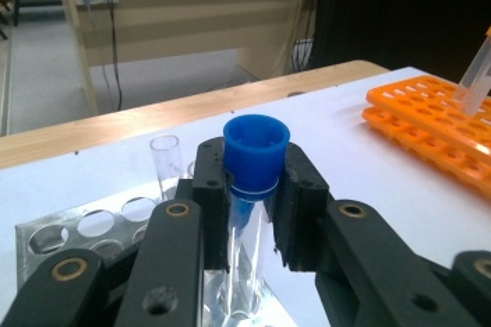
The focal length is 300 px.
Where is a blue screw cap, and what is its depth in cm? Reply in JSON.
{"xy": [257, 154], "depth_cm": 8.5}
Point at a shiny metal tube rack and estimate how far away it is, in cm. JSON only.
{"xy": [50, 234], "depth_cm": 15.4}
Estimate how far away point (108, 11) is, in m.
1.275
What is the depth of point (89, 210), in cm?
16.7
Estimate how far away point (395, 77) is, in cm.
52.3
